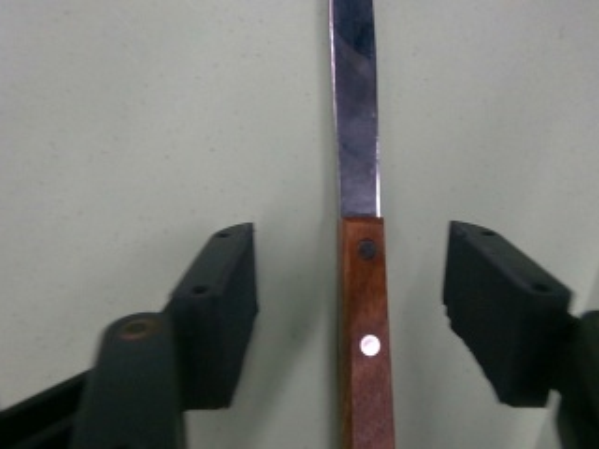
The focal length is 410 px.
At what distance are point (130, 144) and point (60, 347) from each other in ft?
0.198

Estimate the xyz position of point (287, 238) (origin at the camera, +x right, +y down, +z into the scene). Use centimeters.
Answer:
(-0.4, 0.4, 13.0)

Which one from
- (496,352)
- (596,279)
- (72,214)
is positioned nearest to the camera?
(496,352)

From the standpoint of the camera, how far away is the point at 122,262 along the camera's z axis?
12.0 centimetres

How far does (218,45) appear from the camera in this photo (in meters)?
0.132

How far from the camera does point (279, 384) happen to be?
12.5cm

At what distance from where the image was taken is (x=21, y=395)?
0.368 feet

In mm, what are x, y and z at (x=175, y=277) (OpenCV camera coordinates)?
(-37, 16, 122)

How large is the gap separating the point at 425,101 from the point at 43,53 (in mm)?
122

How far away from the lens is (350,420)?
95 mm

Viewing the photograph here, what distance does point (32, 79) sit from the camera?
4.76 inches

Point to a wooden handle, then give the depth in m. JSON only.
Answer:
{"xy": [364, 328], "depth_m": 0.099}

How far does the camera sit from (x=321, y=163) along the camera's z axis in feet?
0.435

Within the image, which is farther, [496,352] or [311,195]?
[311,195]

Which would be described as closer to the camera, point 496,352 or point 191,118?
point 496,352

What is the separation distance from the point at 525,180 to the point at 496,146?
0.017m

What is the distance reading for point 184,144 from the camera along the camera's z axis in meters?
0.127

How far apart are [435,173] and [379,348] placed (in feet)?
0.232
